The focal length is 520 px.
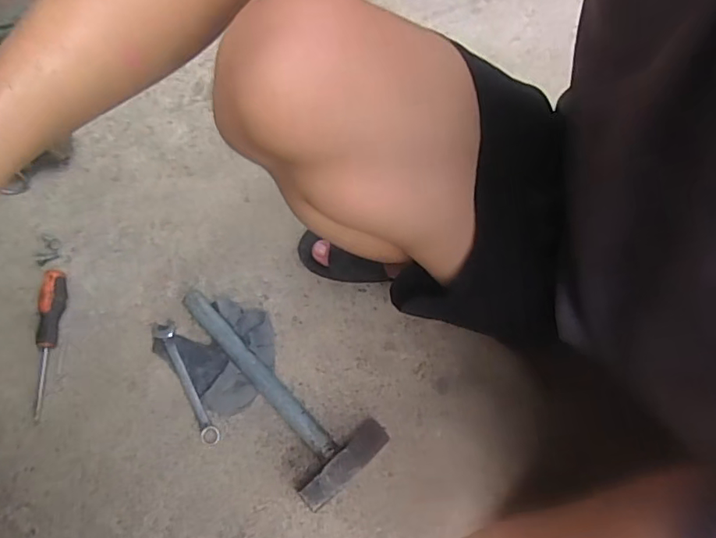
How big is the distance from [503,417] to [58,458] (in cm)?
52.9

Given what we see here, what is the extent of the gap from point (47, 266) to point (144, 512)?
1.149 ft

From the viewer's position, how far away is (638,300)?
0.28 m

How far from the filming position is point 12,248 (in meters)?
0.69

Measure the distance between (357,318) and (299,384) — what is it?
0.11 metres

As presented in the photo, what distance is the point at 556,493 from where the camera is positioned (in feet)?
1.90

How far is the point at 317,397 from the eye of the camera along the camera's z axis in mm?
624

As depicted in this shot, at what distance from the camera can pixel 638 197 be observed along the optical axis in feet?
0.82

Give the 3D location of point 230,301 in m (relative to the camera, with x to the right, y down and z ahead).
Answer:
(-0.164, 0.042, 0.655)

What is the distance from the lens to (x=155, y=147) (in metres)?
0.77

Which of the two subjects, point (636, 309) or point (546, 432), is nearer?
point (636, 309)

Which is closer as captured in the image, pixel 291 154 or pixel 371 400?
pixel 291 154

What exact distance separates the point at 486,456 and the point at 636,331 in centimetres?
35.6

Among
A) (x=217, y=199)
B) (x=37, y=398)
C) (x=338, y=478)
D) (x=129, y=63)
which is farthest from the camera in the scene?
(x=217, y=199)

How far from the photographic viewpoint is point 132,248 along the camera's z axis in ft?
2.30

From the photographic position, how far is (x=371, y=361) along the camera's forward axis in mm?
645

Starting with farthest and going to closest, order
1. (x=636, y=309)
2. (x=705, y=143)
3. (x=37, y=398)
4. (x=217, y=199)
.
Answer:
(x=217, y=199) → (x=37, y=398) → (x=636, y=309) → (x=705, y=143)

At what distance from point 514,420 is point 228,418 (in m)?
0.34

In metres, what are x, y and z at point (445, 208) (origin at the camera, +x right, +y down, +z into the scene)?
(0.057, -0.039, 0.344)

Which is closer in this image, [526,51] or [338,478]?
[338,478]

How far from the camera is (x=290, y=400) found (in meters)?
0.59

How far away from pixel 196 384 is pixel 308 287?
0.19m

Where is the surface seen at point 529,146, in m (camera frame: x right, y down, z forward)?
(0.117, -0.084, 0.365)
